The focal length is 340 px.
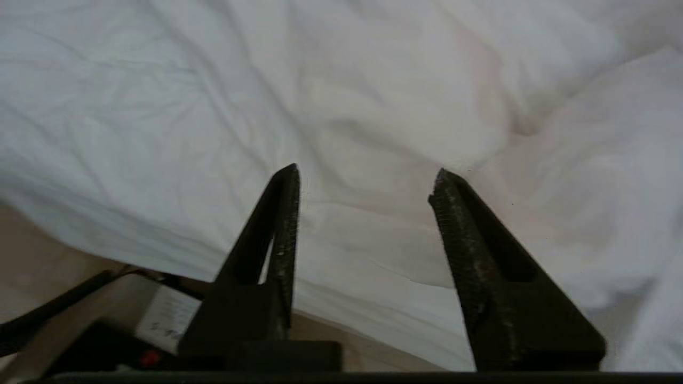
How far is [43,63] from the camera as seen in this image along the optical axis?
0.403 meters

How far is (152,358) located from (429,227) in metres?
0.661

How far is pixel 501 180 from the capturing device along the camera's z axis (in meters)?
0.284

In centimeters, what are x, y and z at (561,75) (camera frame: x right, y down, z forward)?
(22.7, -12.3, 35.5)

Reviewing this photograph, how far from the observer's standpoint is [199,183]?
1.157ft

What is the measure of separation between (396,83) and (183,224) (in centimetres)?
26.2

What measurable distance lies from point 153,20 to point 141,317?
57.1 cm

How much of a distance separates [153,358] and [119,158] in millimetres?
487

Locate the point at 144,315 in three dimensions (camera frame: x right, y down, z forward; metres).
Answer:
(-0.405, 0.250, 0.698)

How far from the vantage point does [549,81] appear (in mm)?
350

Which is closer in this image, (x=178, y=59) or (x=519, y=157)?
(x=519, y=157)

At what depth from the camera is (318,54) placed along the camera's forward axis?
35.9cm

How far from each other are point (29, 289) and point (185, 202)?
87.4cm

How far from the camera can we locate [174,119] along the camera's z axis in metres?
0.370

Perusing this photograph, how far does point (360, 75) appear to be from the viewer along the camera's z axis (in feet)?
1.157

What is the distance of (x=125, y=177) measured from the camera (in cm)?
36.2

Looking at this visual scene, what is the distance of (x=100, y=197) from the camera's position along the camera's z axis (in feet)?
1.197

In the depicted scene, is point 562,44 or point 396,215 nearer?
point 396,215

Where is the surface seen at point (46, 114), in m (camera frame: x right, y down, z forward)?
(-0.334, -0.089, 0.383)

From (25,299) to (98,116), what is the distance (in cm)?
81.6

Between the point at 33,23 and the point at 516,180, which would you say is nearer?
the point at 516,180
